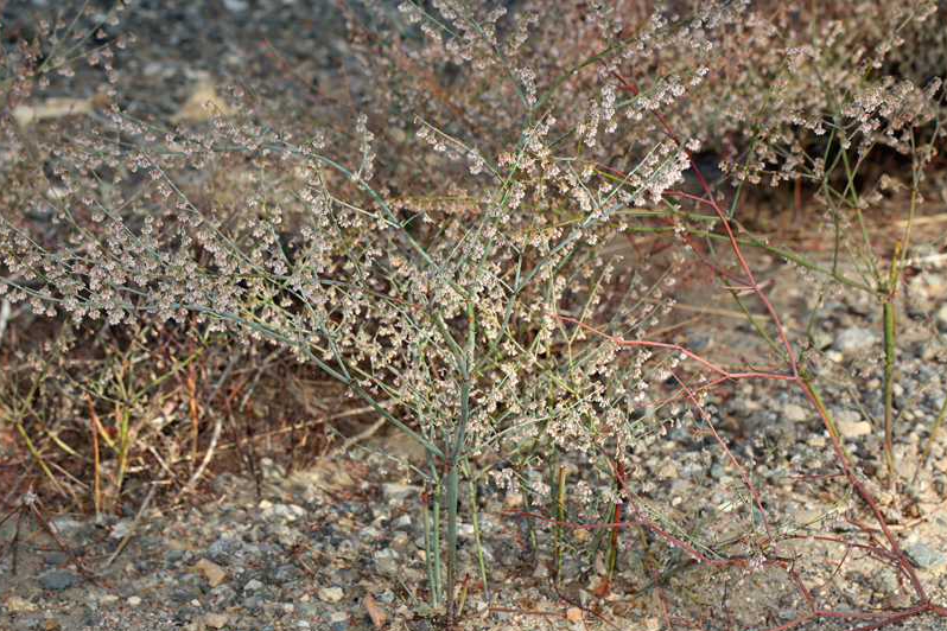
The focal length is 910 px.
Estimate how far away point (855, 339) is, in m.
3.83
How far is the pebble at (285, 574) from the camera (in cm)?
290.8
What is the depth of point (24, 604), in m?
2.73
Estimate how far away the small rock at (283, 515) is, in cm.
323.4
